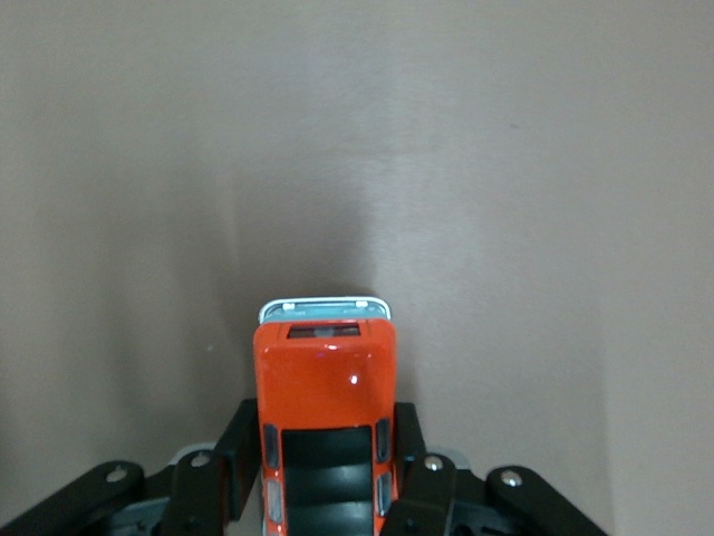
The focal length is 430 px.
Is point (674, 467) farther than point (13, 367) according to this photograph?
Yes

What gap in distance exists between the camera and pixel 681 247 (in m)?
0.196

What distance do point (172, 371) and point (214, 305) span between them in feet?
0.103

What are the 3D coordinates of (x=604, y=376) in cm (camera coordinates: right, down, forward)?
(11.1, 4.9, 19.5)

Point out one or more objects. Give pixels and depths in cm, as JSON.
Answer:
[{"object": "bus", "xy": [325, 385], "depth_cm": 13.2}]

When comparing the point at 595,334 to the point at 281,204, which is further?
the point at 595,334

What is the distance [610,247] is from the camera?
191 millimetres

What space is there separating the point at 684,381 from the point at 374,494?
162 millimetres

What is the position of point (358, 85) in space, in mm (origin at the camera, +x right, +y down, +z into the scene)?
(0, -73, 171)

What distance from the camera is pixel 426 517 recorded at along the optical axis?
0.089 metres

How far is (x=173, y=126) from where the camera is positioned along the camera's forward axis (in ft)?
0.541

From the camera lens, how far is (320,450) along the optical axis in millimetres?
135

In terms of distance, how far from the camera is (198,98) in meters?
0.165

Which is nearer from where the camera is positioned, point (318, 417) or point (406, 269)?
point (318, 417)

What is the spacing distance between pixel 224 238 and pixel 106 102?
6.7 cm

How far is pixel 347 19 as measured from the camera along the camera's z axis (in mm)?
168

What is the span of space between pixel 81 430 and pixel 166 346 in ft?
0.155

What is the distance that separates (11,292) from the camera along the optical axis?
0.535 ft
